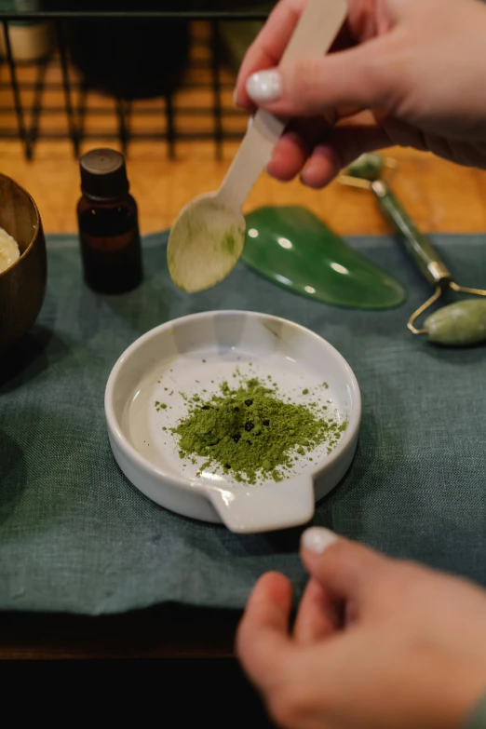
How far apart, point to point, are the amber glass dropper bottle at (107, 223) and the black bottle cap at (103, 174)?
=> 3.1 cm
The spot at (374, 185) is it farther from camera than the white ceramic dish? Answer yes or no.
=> yes
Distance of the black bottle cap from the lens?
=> 48.2 cm
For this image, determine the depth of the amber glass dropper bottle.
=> 50.7 cm
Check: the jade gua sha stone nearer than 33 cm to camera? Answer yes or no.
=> no
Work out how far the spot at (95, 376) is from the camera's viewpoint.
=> 48.0 cm
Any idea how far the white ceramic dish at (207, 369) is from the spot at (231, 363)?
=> 1.2 cm
